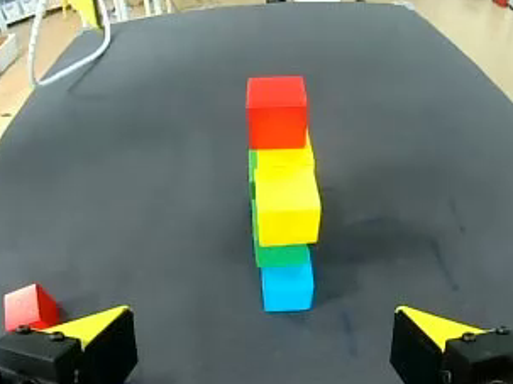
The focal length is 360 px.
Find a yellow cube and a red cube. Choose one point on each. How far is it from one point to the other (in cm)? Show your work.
Yellow cube: pixel (286, 192), depth ≈ 17.5 cm
Red cube: pixel (275, 98), depth ≈ 17.9 cm
Offset across the image ≈ 4.8 cm
Depth offset = 17.9 - 17.5 = 0.4 cm
Distance = √(offset across the image² + depth offset²) = √(4.8² + 0.4²) = 4.8 cm
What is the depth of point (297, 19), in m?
0.559
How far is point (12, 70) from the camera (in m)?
2.362
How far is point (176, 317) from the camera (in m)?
0.217
